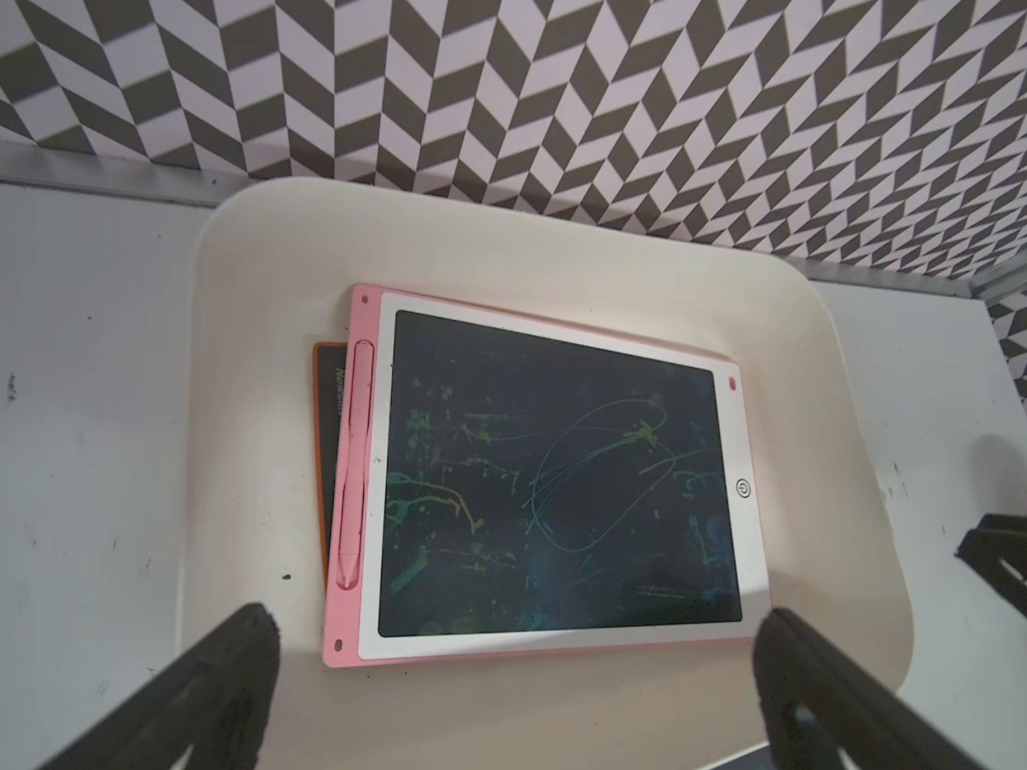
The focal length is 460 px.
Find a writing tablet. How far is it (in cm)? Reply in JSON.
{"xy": [546, 515], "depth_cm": 27.6}
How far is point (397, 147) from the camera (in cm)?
28.7
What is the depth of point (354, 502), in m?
0.24
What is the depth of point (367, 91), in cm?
25.6
